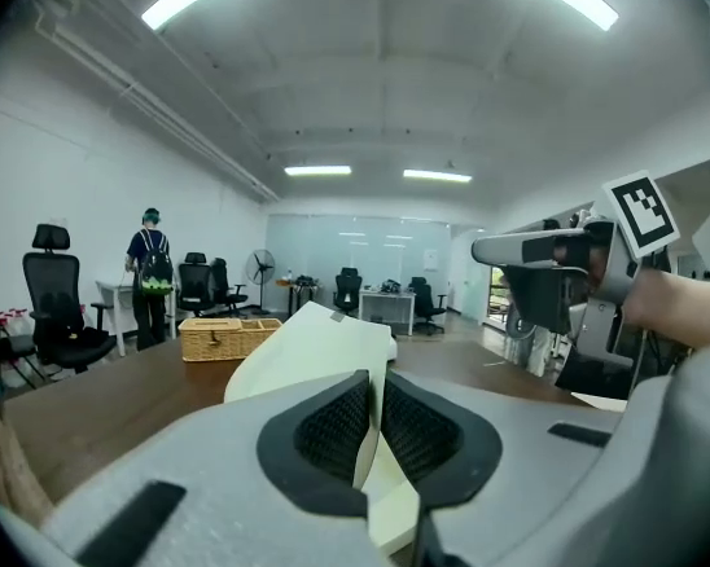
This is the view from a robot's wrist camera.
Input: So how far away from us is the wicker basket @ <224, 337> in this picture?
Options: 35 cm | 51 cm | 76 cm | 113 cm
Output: 51 cm
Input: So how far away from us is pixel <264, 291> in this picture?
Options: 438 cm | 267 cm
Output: 438 cm
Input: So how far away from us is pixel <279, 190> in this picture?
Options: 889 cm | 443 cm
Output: 443 cm
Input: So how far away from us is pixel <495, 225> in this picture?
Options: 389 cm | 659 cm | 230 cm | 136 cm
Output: 389 cm
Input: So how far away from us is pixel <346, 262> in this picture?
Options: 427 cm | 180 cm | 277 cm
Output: 427 cm
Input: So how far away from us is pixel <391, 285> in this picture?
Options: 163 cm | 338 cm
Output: 338 cm
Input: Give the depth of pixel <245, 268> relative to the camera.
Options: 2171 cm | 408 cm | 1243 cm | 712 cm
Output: 408 cm
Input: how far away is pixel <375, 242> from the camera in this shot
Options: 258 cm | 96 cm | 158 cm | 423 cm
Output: 423 cm
